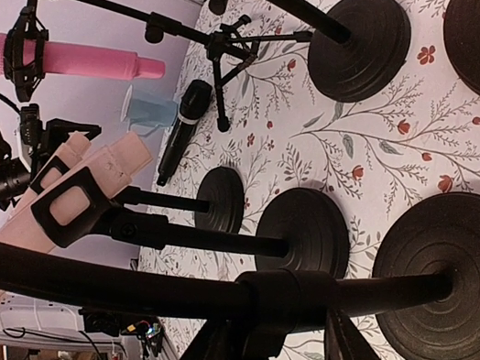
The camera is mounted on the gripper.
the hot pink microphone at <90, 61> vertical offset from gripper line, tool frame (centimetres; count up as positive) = 7
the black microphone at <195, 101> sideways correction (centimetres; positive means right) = -13
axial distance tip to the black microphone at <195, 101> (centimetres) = 43
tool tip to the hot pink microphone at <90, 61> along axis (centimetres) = 23
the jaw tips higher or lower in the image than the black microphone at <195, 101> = lower
